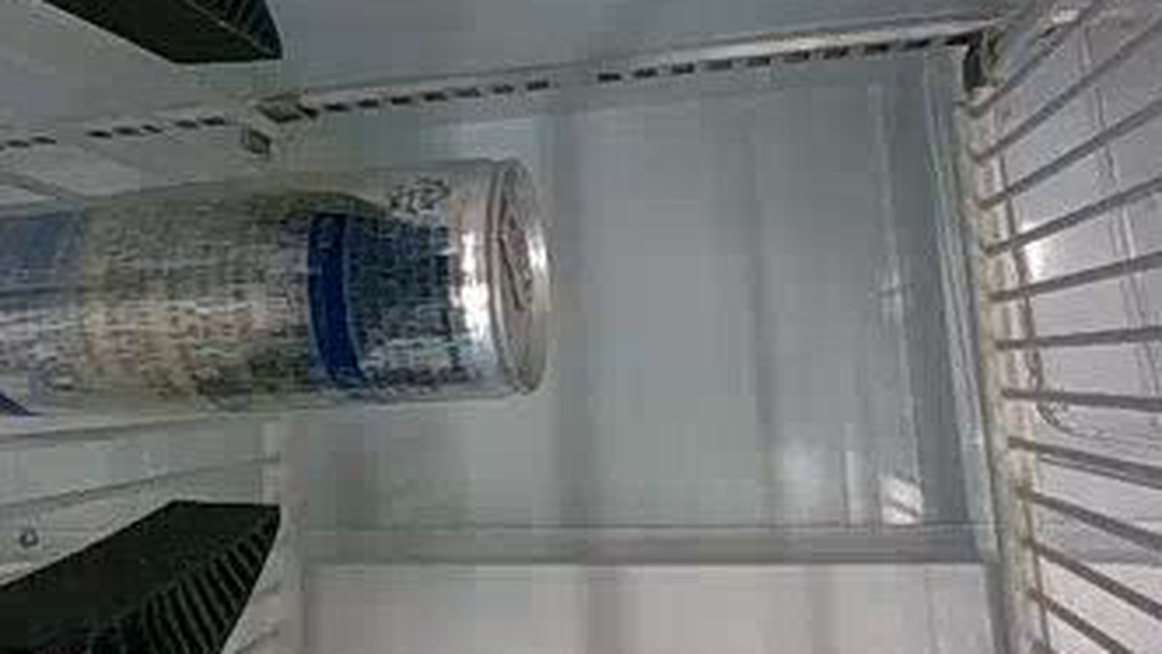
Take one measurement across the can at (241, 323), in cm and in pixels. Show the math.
Physical size ≈ 5.1 cm
Edges: (231, 179), (247, 409)
Size in pixels = √((247 − 231)² + (409 − 179)²) = 231 px
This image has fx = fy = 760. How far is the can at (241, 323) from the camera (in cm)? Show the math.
Distance = focal length × physical size ÷ size in pixels = 760 × 5.1 ÷ 231 = 16.8 cm
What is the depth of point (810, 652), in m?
0.275
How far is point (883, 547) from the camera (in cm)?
29.0
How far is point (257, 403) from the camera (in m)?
0.167
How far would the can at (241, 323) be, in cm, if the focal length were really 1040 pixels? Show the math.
Distance = focal length × physical size ÷ size in pixels = 1040 × 5.1 ÷ 231 = 23.0 cm
